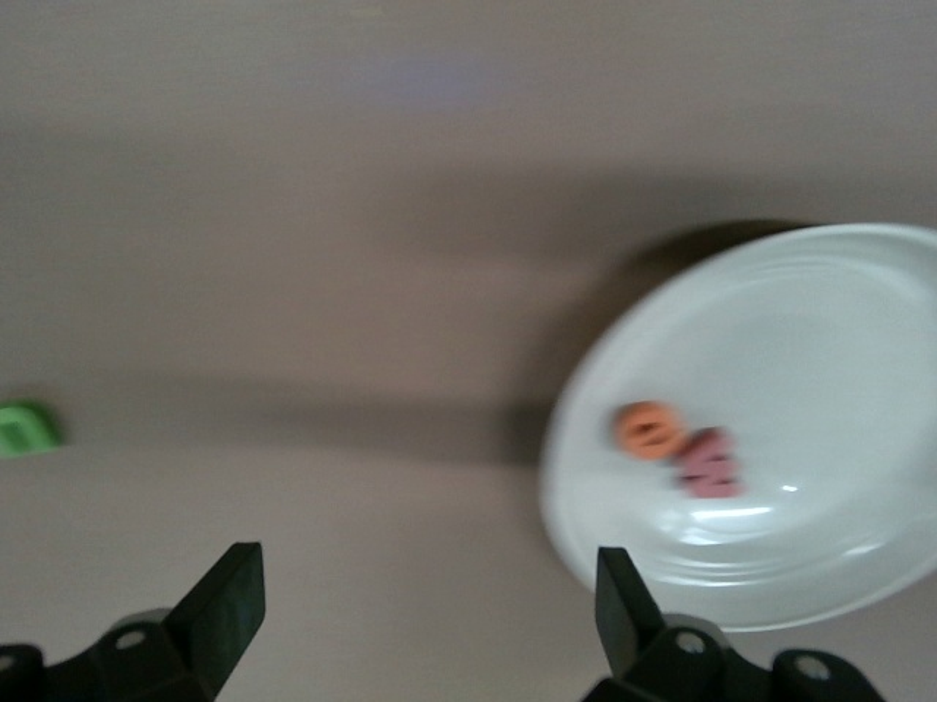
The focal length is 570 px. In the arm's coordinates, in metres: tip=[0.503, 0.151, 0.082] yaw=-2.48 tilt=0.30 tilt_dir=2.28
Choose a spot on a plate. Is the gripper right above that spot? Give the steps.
Plate: pixel (792, 342)
Spot straight below the gripper: (441, 408)
Gap right in the image ≈ 0.144 m
Gap up in the image ≈ 0.031 m
Image right, in the arm's axes = (cos(yaw), sin(yaw)) = (cos(-2.48), sin(-2.48)) = (-0.789, -0.614)
Image up, in the arm's axes = (-sin(yaw), cos(yaw)) = (0.614, -0.789)
Move = gap right × image right + gap up × image up = 0.144 × (-0.789, -0.614) + 0.031 × (0.614, -0.789) = (-0.095, -0.113) m
New position = tip + move = (0.503, 0.151) + (-0.095, -0.113) = (0.408, 0.038) m
Length of the move = √((-0.095)² + (-0.113)²) = 0.148 m
Lined up (within 0.02 m)? 0.148 ≥ 0.02, so no
